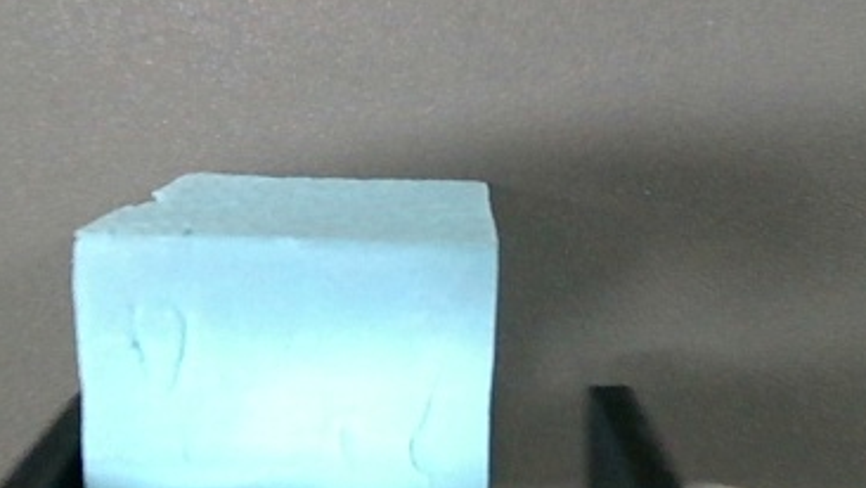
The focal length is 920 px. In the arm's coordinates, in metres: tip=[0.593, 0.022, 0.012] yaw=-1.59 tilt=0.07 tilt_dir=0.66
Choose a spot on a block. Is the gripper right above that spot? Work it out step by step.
Block: at (287, 389)
Going straight down, the gripper lands at: (359, 459)
Gap right in the picture ≈ -0.003 m
Gap up in the picture ≈ 0.029 m
Picture right, in the arm's axes = (cos(yaw), sin(yaw)) = (cos(-1.59), sin(-1.59)) = (-0.019, -1.000)
Picture up, in the arm's axes = (-sin(yaw), cos(yaw)) = (1.000, -0.019)
Move = gap right · picture right + gap up · picture up = -0.003 · (-0.019, -1.000) + 0.029 · (1.000, -0.019) = (0.029, 0.002) m
New position = tip + move = (0.593, 0.022) + (0.029, 0.002) = (0.622, 0.024) m
Distance to move = √(0.029² + 0.002²) = 0.029 m
Lined up (within 0.02 m)? 0.029 ≥ 0.02, so no
